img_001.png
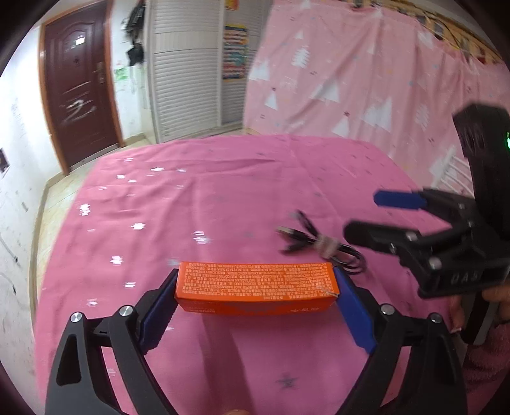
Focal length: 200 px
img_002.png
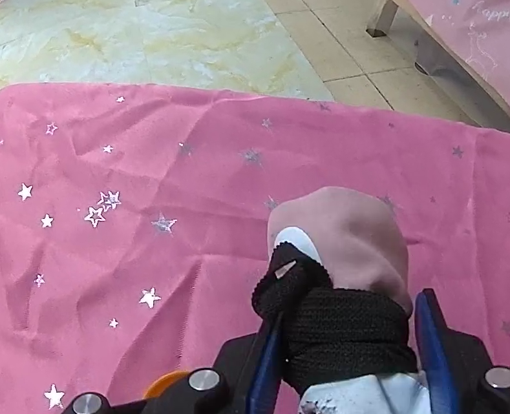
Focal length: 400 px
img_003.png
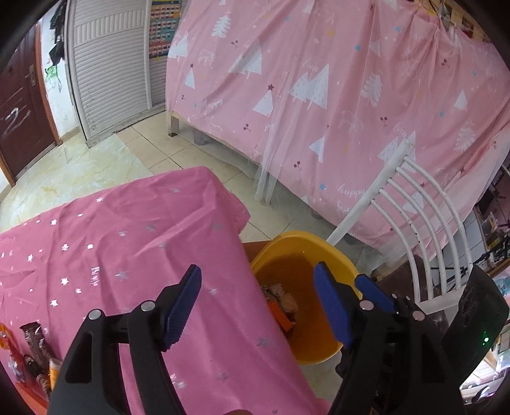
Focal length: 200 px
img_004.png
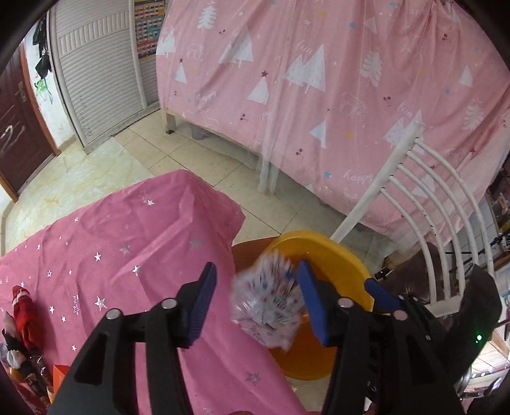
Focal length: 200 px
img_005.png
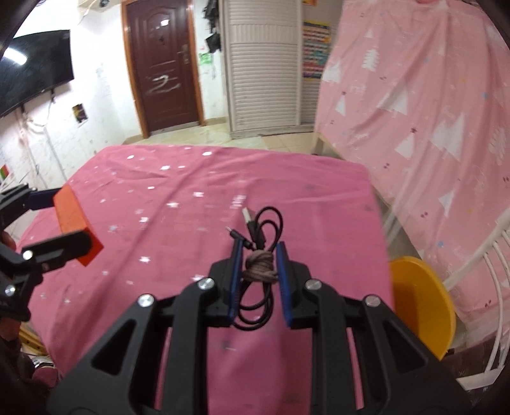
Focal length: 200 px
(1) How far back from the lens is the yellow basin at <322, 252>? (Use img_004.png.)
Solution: About 33.4 cm.
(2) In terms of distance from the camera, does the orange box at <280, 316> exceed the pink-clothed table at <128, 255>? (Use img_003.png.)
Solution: Yes.
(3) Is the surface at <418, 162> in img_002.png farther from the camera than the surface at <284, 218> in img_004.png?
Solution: No.
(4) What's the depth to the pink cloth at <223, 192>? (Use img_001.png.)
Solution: About 21.3 cm.
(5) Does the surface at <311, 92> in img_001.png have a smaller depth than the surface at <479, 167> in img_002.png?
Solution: No.
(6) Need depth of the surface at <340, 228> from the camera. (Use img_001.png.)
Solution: About 18.9 cm.
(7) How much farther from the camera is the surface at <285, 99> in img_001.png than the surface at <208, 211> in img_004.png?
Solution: 103.0 cm.
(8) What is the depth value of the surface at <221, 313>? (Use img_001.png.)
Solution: About 10.5 cm.
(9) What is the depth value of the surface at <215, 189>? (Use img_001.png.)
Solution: About 21.5 cm.
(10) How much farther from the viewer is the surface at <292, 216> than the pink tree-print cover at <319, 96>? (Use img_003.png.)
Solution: About 48.9 cm.
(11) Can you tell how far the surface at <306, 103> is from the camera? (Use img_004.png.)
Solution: About 74.2 cm.
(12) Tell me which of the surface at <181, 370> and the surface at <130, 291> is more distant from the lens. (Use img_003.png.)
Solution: The surface at <130, 291>.
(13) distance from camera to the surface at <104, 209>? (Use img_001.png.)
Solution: About 17.7 cm.
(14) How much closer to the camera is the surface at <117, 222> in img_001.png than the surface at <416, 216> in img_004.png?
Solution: 47.9 cm.
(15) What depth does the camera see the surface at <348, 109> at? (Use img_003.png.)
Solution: About 70.5 cm.
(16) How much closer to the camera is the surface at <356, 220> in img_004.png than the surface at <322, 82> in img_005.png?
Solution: 85.3 cm.
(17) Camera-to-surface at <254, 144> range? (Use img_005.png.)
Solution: About 195.6 cm.
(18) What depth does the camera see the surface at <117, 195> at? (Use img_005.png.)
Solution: About 23.7 cm.
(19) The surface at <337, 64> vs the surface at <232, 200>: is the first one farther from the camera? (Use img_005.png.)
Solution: Yes.
